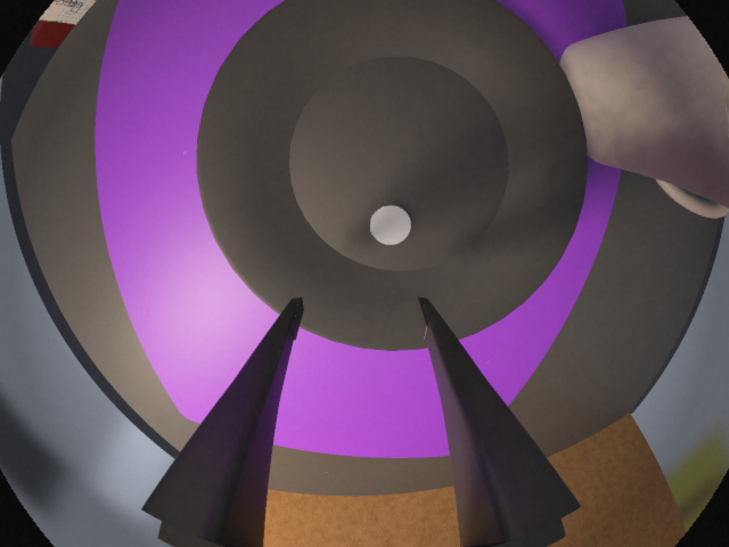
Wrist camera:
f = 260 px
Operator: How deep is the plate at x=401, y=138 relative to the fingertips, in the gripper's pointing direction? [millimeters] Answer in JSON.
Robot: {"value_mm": 31}
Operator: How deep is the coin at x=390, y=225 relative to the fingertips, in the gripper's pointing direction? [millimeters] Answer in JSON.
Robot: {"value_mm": 27}
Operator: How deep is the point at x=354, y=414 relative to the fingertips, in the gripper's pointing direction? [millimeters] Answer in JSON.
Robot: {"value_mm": 24}
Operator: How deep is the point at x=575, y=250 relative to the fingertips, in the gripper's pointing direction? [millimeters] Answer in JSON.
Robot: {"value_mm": 28}
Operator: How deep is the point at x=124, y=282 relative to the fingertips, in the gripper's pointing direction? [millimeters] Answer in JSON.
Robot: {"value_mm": 37}
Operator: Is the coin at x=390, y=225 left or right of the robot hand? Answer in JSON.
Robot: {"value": "right"}
